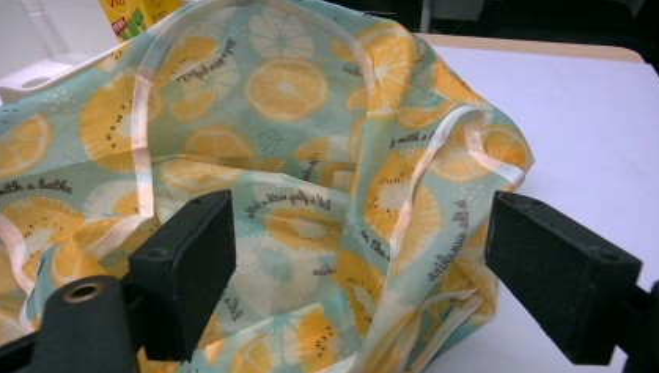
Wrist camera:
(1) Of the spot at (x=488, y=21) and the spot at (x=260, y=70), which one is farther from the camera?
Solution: That's the spot at (x=488, y=21).
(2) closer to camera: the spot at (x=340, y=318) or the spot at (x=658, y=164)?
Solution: The spot at (x=340, y=318) is the nearer one.
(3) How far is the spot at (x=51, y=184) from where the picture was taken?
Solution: It's roughly 6.3 in from the lens.
